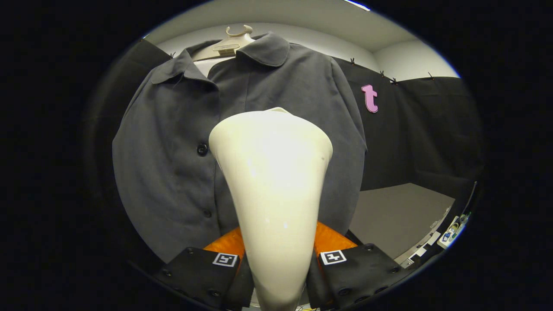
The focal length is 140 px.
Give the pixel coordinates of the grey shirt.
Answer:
(173,172)

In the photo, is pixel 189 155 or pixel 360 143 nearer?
pixel 189 155

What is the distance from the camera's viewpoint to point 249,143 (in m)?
0.09

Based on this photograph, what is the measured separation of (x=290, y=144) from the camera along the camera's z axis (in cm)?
9.0

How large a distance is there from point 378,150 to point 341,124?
42.65 inches

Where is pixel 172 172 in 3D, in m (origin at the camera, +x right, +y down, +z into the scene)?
(-0.163, 0.026, 0.161)

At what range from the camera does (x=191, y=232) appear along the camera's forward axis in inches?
6.28

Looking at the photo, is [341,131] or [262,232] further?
[341,131]

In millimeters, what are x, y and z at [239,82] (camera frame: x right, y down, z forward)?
(-61, -129, 173)

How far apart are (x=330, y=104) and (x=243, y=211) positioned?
21.0 centimetres

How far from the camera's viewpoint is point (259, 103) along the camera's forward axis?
17.9cm

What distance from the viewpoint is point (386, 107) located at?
0.94 metres

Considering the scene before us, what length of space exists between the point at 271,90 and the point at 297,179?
160mm

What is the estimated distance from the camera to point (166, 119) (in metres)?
0.15

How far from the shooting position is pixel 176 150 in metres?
0.16

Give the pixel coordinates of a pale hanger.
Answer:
(231, 43)

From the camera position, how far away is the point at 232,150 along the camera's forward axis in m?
0.09

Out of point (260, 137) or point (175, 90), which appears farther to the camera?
point (175, 90)

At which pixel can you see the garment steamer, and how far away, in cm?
(271, 190), 8.0 cm

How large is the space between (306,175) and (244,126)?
0.06m
